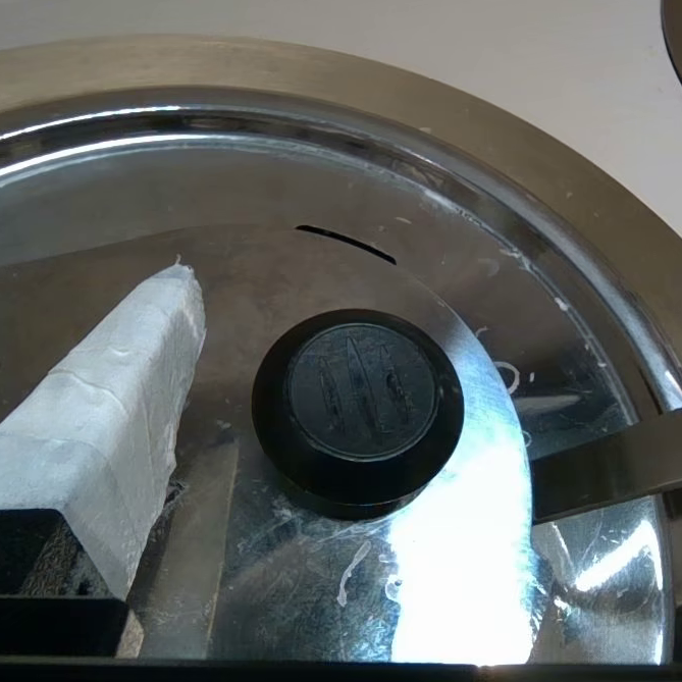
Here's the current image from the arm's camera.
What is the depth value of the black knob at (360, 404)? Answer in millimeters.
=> 137
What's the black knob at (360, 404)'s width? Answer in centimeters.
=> 4.3
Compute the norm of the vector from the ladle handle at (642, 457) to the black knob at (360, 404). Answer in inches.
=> 2.4
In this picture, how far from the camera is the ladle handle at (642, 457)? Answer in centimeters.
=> 14.0
